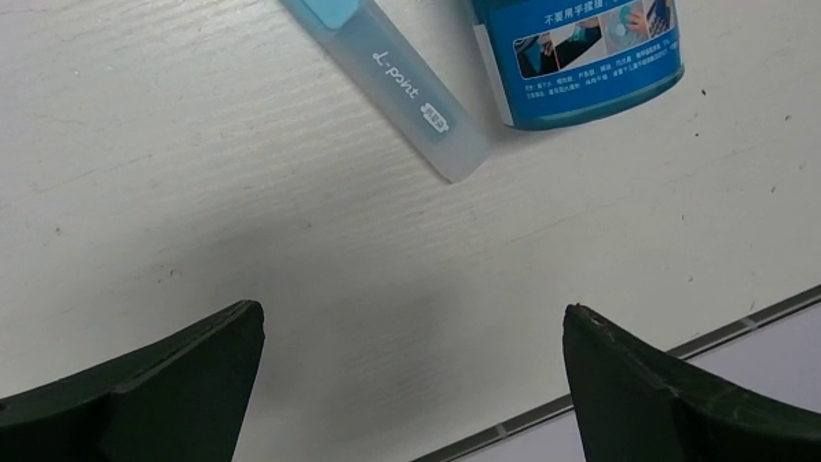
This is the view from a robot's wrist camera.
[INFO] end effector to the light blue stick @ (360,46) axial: 94 mm
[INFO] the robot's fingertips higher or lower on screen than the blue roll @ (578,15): lower
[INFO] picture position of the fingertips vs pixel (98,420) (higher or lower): higher
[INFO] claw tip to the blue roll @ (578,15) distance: 99 mm
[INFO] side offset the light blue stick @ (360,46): left by 19 mm
